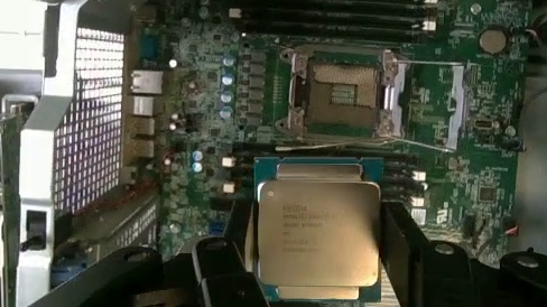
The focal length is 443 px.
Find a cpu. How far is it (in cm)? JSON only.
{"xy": [318, 233], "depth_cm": 13.5}
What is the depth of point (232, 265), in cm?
9.5
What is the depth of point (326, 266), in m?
0.134
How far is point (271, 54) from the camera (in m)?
0.356
